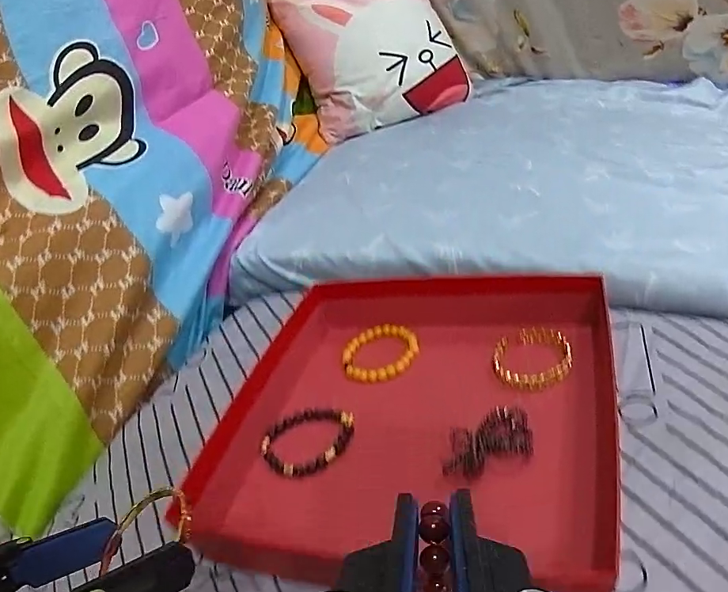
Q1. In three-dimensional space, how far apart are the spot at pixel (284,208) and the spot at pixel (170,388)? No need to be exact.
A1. 30 centimetres

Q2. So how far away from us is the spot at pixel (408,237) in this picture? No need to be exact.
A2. 48 centimetres

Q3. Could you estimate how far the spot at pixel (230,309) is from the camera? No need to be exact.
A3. 61 centimetres

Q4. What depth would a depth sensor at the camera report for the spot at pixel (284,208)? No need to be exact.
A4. 65 centimetres

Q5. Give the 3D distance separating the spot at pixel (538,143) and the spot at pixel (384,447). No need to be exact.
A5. 54 centimetres

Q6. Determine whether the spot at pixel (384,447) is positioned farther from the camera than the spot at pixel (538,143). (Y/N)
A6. N

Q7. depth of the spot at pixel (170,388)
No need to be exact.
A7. 45 centimetres

